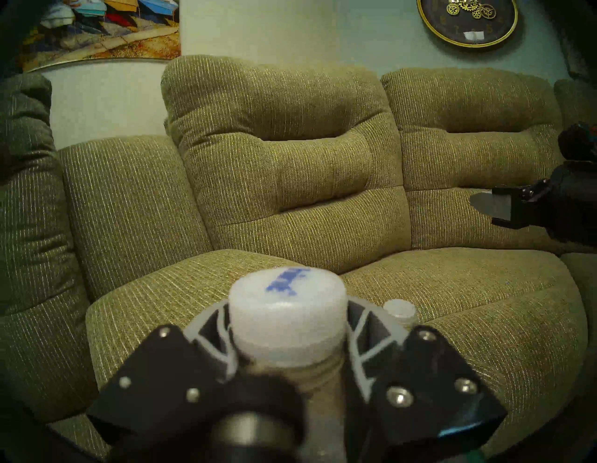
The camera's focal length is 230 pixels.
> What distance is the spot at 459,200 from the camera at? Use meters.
0.692
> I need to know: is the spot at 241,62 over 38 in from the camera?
No.
